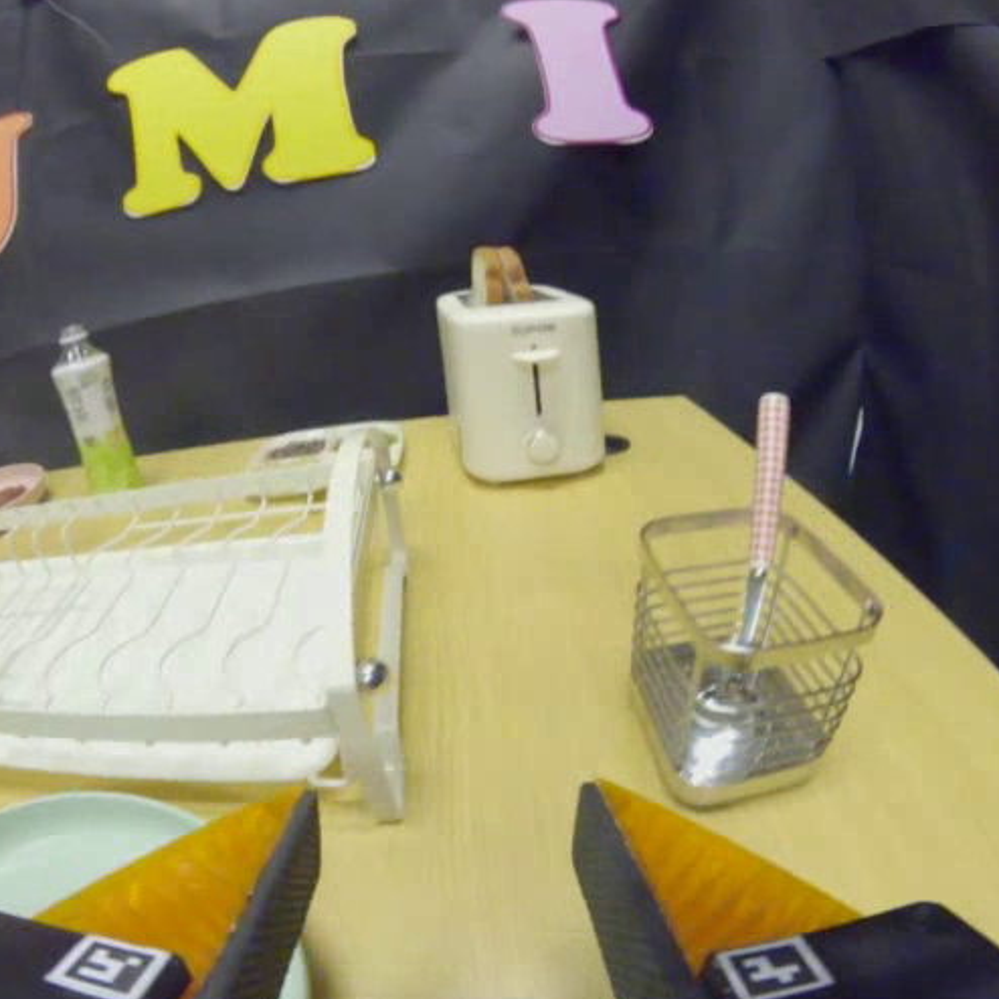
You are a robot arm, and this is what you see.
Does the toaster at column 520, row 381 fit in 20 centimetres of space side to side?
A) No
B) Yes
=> B
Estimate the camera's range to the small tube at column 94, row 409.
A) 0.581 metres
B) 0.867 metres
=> A
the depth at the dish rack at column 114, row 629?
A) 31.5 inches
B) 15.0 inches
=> B
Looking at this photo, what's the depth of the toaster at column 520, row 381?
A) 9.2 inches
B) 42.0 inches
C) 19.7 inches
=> C
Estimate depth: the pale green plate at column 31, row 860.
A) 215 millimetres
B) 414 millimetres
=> A
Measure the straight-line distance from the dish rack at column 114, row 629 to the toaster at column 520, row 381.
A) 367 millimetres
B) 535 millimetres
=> A
